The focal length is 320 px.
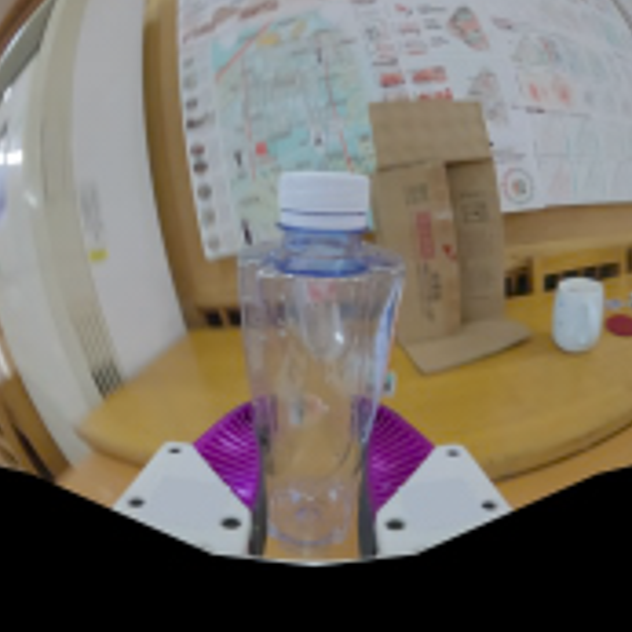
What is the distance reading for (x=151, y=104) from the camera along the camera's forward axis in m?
0.662

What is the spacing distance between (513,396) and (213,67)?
3.077 feet

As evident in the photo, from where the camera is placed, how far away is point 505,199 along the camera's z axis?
58.7 cm

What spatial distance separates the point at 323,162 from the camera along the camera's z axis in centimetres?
65.1

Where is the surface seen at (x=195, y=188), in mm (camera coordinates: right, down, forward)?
(-307, -316, 721)

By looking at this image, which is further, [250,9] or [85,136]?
[250,9]

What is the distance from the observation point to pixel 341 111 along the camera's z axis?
60.2 centimetres

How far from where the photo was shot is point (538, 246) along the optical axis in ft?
2.055

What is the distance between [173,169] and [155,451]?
2.258 feet

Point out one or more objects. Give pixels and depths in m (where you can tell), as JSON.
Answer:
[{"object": "small white cup", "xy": [579, 316], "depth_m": 0.340}, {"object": "brown paper bag", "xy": [447, 224], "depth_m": 0.456}, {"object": "clear plastic bottle", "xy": [319, 363]}, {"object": "table", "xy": [527, 410], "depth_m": 0.309}, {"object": "large poster", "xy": [400, 16], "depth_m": 0.474}, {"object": "white cap", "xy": [326, 202]}]

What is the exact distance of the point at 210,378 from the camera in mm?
550

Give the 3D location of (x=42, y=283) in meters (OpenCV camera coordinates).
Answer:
(-0.506, -0.039, 0.420)

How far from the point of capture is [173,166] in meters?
0.716

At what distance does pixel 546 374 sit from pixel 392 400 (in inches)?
8.88

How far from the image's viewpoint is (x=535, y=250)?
0.630m

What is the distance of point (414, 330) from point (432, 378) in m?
0.113

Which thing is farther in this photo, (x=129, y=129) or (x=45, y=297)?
(x=129, y=129)
